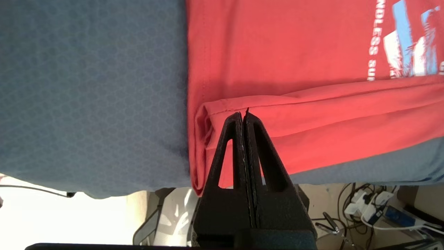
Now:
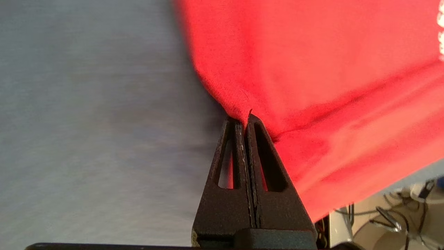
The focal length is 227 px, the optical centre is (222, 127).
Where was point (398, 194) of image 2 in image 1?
[350, 216]
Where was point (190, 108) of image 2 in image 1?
[180, 62]
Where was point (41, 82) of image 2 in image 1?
[83, 17]
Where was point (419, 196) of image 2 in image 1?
[369, 222]
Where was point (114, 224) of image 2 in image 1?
[106, 138]
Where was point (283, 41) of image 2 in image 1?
[253, 33]
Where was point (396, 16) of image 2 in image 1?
[337, 37]
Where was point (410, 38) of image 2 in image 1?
[345, 55]
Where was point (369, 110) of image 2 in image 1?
[308, 98]
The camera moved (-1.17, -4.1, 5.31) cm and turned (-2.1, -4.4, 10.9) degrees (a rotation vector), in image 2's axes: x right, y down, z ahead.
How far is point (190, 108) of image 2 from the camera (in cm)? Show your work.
Same point in image 1: (180, 62)
Lens distortion: small
Corrected for the turn = (180, 62) rotated by (2.1, 4.4, -10.9) degrees = (185, 61)
Disparity in y = 61 − 108 = -47 px
Pixels from centre = 61 − 127 = -66 px
Depth = (focal length × move down − pixels from centre × move ahead) ÷ disparity = (227 × (-4.1) − (-66) × 5.31) ÷ (-47) = (-930.7 − (-350.46)) ÷ (-47) = -580.24 ÷ (-47) = 12.3 cm
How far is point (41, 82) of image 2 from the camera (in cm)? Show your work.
Same point in image 1: (83, 17)
Lens distortion: small
Corrected for the turn = (83, 17) rotated by (2.1, 4.4, -10.9) degrees = (86, 38)
Disparity in x = 86 − 41 = 45 px
Pixels from centre = 86 − 222 = -136 px
Depth = (focal length × move right − pixels from centre × move ahead) ÷ disparity = (227 × (-1.17) − (-136) × 5.31) ÷ 45 = (-265.59 − (-722.16)) ÷ 45 = 456.57 ÷ 45 = 10.1 cm
